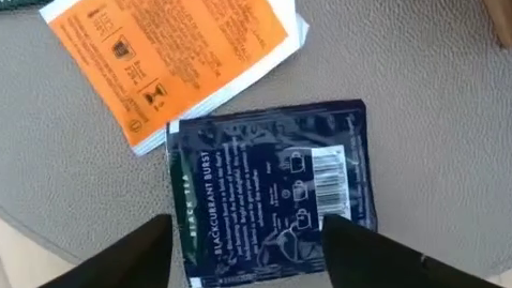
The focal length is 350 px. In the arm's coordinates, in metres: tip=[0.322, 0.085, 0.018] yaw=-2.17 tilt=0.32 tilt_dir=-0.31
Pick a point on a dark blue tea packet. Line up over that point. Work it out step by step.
Dark blue tea packet: pixel (271, 164)
Spot straight below the gripper: (250, 224)
Offset right in the image: about 0.008 m
Offset up in the image: about 0.021 m
Image right, in the arm's axes = (cos(yaw), sin(yaw)) = (cos(-2.17), sin(-2.17)) = (-0.564, -0.826)
Image up, in the arm's axes = (-sin(yaw), cos(yaw)) = (0.826, -0.564)
Move = offset right * image right + offset up * image up = 0.008 * (-0.564, -0.826) + 0.021 * (0.826, -0.564) = (0.013, -0.018) m
New position = tip + move = (0.322, 0.085) + (0.013, -0.018) = (0.335, 0.067) m
Distance to move = sqrt(0.013^2 + (-0.018)^2) = 0.022 m
Already lined up (within 0.02 m)? 0.022 >= 0.02, so no
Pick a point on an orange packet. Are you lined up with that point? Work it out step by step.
Orange packet: pixel (164, 34)
Spot straight below the gripper: (250, 224)
Offset right in the image: about -0.031 m
Offset up in the image: about 0.068 m
Image right, in the arm's axes = (cos(yaw), sin(yaw)) = (cos(-2.17), sin(-2.17)) = (-0.564, -0.826)
Image up, in the arm's axes = (-sin(yaw), cos(yaw)) = (0.826, -0.564)
Move = offset right * image right + offset up * image up = -0.031 * (-0.564, -0.826) + 0.068 * (0.826, -0.564) = (0.074, -0.013) m
New position = tip + move = (0.322, 0.085) + (0.074, -0.013) = (0.396, 0.072) m
Distance to move = sqrt(0.074^2 + (-0.013)^2) = 0.075 m
Lined up (within 0.02 m)? 0.075 >= 0.02, so no
